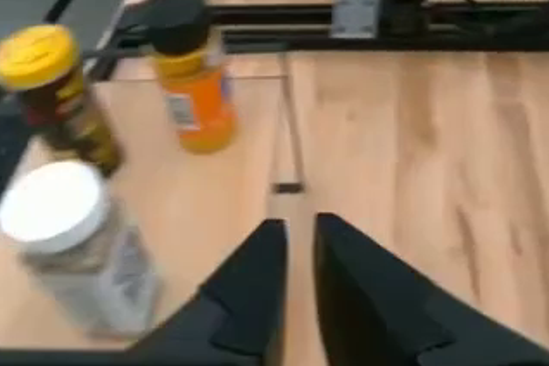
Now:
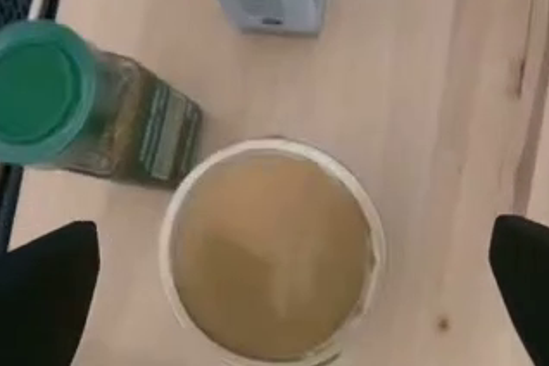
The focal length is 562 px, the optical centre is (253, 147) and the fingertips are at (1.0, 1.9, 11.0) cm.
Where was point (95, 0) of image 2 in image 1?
out of view
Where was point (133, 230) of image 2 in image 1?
out of view
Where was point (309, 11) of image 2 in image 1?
[123, 311]
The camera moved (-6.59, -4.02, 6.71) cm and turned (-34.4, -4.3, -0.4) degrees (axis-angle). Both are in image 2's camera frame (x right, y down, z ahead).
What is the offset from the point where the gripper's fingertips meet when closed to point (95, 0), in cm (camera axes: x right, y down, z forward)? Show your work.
Same point in image 1: out of view, so can't triangulate
Depth ≈ 28.8 cm
Right of the camera = (x − centre x) × depth ÷ focal length = (95 − 253) × 28.8 ÷ 562 = -8.1 cm
Down from the camera = (y − centre y) × depth ÷ focal length = (0 − 147) × 28.8 ÷ 562 = -7.5 cm
Offset = (right, down, depth) − fingertips = (-8.1, -7.5, 28.8) − (1.0, 1.9, 11.0) = (-9.1, -9.4, 17.8) cm
Would the fingertips close on that exact spot? no
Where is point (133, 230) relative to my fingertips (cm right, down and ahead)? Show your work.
Same point in image 1: out of view, so can't triangulate
Depth ≈ 26.6 cm
Right of the camera = (x − centre x) × depth ÷ focal length = (133 − 253) × 26.6 ÷ 562 = -5.7 cm
Down from the camera = (y − centre y) × depth ÷ focal length = (230 − 147) × 26.6 ÷ 562 = 3.9 cm
Offset = (right, down, depth) − fingertips = (-5.7, 3.9, 26.6) − (1.0, 1.9, 11.0) = (-6.7, 2.0, 15.6) cm
Would the fingertips close on that exact spot? no
